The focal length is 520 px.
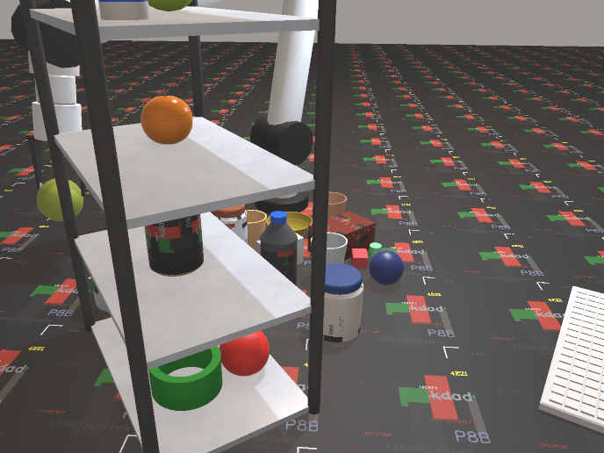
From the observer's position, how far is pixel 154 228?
2.133 feet

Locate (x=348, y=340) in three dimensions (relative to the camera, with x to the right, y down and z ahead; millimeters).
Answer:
(74, 182, 828)

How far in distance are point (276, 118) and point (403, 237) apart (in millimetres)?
407

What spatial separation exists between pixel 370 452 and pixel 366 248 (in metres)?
0.536

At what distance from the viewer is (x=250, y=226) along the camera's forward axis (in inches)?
40.06

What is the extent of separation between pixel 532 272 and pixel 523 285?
0.208ft

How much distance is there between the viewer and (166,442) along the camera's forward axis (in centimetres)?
63.1

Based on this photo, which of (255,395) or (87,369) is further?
(87,369)

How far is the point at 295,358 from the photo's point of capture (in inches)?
31.31

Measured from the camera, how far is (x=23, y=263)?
1.047 meters

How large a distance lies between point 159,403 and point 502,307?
2.002 ft

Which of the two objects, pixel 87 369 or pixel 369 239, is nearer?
pixel 87 369

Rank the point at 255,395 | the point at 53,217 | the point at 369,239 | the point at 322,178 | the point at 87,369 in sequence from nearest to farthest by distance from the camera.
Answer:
1. the point at 322,178
2. the point at 255,395
3. the point at 87,369
4. the point at 53,217
5. the point at 369,239

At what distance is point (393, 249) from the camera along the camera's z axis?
3.709 ft

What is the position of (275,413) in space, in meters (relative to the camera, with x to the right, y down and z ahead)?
(-0.035, 0.247, 0.680)

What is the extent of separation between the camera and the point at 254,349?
0.712 meters

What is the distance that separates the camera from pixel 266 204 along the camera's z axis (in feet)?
4.210

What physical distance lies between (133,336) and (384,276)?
1.847 ft

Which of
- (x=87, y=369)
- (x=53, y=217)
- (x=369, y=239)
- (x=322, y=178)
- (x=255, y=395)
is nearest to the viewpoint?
(x=322, y=178)

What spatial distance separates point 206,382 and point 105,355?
0.653ft

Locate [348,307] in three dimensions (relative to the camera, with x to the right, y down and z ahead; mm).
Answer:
(73, 126, 800)

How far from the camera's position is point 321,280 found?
605mm

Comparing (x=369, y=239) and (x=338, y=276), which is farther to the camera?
(x=369, y=239)
